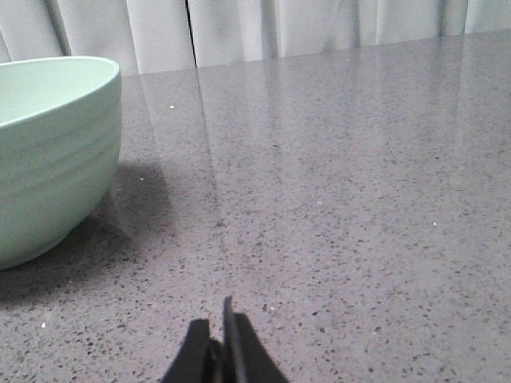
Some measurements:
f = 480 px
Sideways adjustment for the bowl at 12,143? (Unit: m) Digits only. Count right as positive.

-0.094

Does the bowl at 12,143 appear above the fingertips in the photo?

yes

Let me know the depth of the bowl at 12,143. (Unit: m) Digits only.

0.219

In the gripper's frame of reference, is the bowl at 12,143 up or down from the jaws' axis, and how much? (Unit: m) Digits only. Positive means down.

-0.027

